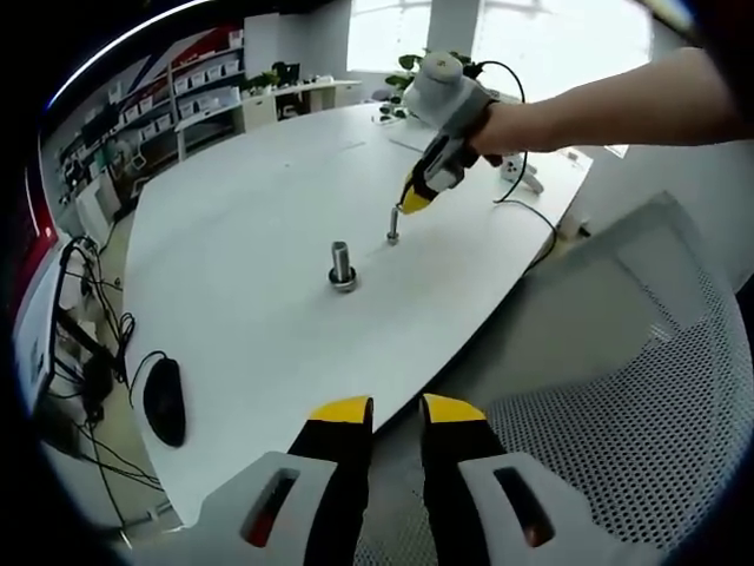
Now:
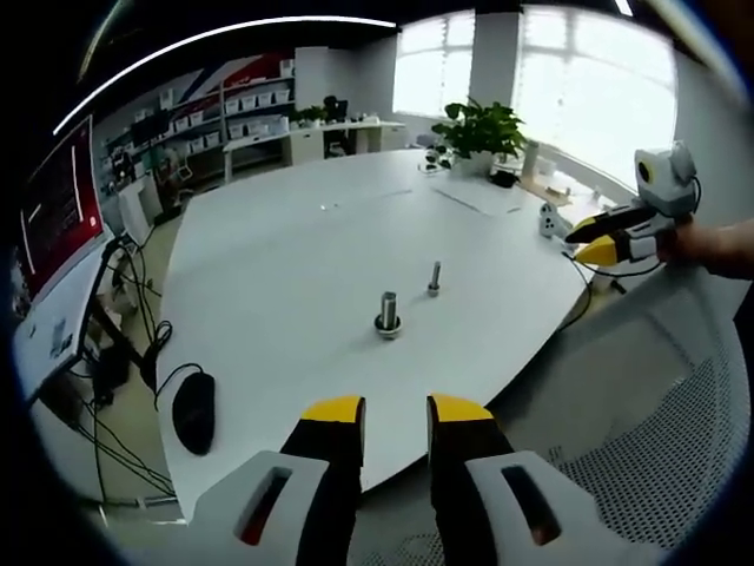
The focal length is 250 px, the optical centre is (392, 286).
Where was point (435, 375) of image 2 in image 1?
[396, 326]
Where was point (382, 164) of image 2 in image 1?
[334, 120]
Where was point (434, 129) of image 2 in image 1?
[387, 81]
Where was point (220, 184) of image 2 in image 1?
[174, 164]
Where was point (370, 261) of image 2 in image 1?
[322, 215]
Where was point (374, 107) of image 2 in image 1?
[328, 68]
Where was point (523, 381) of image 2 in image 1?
[492, 327]
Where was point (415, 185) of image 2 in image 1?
[369, 137]
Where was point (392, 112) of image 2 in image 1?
[347, 71]
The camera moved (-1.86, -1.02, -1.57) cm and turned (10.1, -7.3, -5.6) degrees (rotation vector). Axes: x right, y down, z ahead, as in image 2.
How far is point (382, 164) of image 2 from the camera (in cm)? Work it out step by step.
Match in image 1: (334, 120)
Lens distortion: too large to triangulate
Depth by eye ≈ 102.4 cm
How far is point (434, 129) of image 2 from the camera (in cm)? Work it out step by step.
Match in image 1: (387, 81)
Lens distortion: too large to triangulate
Depth by eye ≈ 92.5 cm
